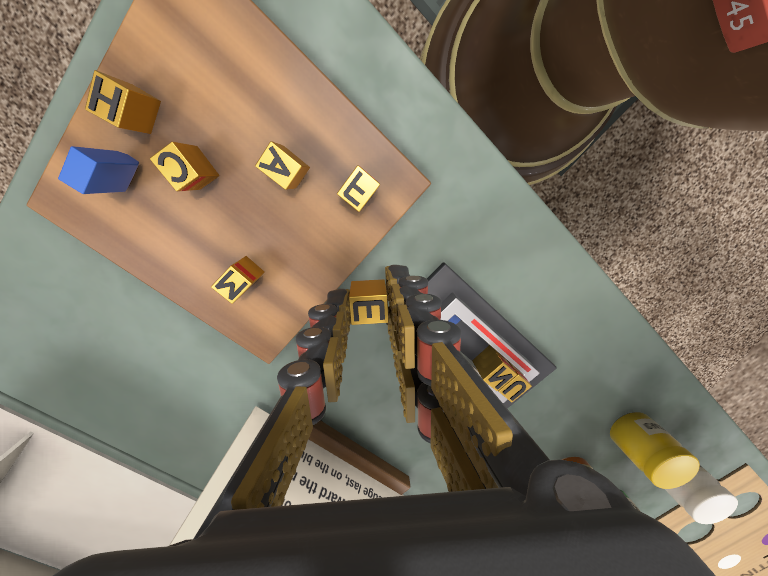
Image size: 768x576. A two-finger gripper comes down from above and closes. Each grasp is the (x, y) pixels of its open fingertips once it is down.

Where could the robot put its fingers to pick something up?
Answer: [[221, 256], [264, 294]]

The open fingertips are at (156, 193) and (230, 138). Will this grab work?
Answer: Yes

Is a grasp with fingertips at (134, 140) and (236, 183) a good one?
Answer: No

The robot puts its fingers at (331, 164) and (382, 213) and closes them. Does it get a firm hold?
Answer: Yes

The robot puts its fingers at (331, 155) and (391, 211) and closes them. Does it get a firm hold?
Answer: Yes

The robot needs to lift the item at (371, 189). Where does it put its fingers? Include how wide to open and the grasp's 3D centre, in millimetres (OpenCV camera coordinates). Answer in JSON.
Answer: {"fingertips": [[336, 167], [381, 207]], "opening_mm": 40, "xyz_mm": [-17, -69, 208]}

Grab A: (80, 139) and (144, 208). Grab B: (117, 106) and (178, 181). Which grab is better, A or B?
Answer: A

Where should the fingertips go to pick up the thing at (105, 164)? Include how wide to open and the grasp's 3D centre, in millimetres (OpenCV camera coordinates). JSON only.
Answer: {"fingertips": [[71, 129], [161, 208]], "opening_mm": 63, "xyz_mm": [-171, -76, 195]}

